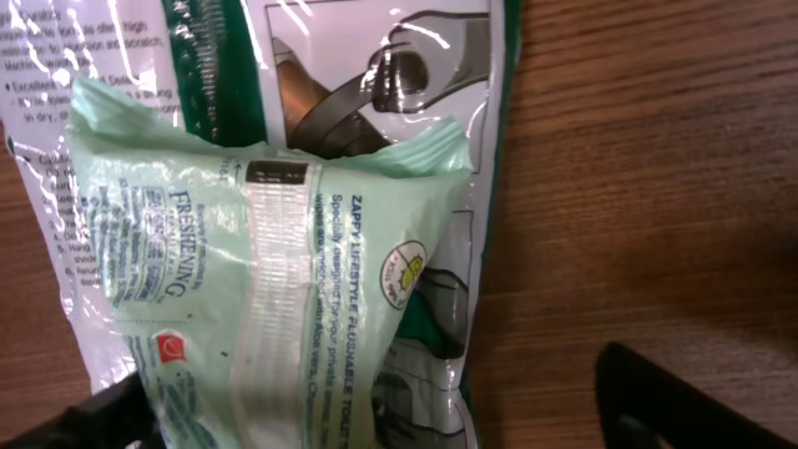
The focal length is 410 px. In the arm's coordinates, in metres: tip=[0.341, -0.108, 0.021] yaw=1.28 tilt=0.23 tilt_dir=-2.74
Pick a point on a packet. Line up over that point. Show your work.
Packet: pixel (264, 253)
Where the gripper would land: (404, 340)
Error right in the image ≈ -0.021 m
Error up in the image ≈ 0.034 m
Image right, in the arm's axes = (cos(yaw), sin(yaw)) = (cos(1.28), sin(1.28)) = (0.287, 0.958)
Image up, in the arm's axes = (-sin(yaw), cos(yaw)) = (-0.958, 0.287)
Move = error right × image right + error up × image up = -0.021 × (0.287, 0.958) + 0.034 × (-0.958, 0.287) = (-0.039, -0.010) m
Target = tip + move = (0.341, -0.108) + (-0.039, -0.010) = (0.302, -0.118) m
Distance to move = √((-0.039)² + (-0.010)²) = 0.040 m
Lined up before the move (within 0.02 m)? 0.040 ≥ 0.02, so no
